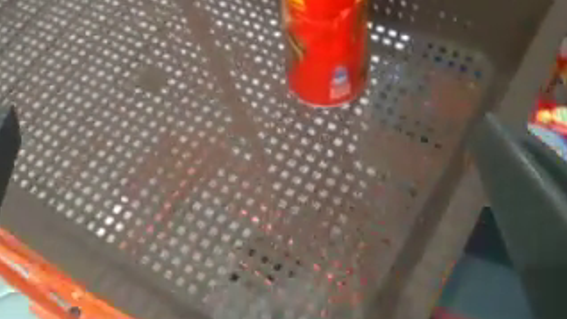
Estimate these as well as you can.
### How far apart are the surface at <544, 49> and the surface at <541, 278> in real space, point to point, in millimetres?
333 mm

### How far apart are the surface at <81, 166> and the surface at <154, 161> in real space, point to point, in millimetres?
60 mm

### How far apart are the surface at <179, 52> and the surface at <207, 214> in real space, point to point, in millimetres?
163 mm

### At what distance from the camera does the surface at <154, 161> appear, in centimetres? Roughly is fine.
45 cm

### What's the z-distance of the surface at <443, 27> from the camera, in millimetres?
494 mm

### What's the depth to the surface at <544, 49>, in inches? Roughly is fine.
16 in

